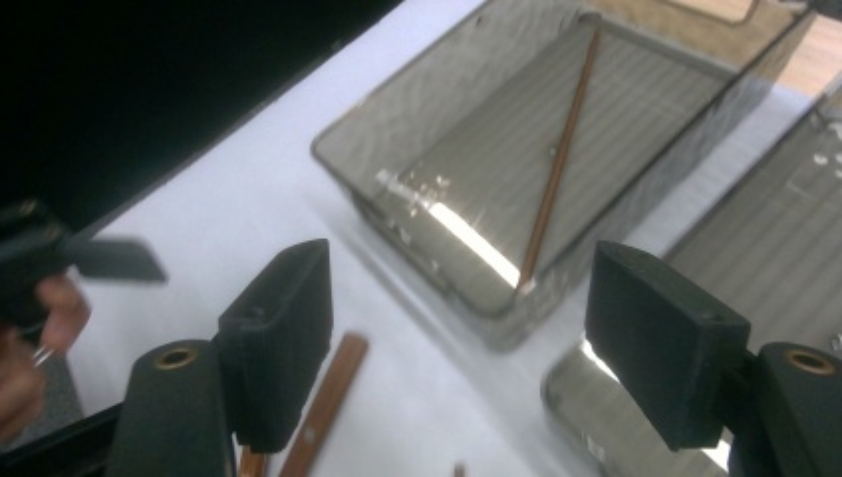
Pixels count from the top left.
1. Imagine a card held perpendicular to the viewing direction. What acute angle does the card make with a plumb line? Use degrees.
60°.
